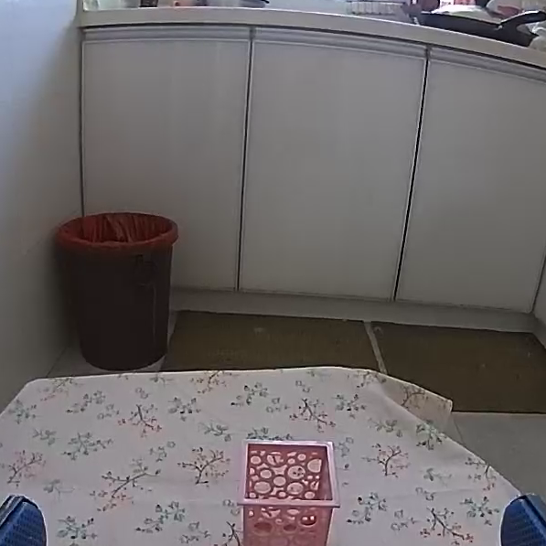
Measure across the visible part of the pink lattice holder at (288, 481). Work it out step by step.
Actual size ≈ 6.9 cm
Edges: (241, 509), (332, 510)
Size in the image = sqrt((332 - 241)^2 + (510 - 509)^2) = 91 px
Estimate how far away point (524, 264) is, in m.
1.389
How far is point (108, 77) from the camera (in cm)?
117.0
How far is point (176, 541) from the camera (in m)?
0.492
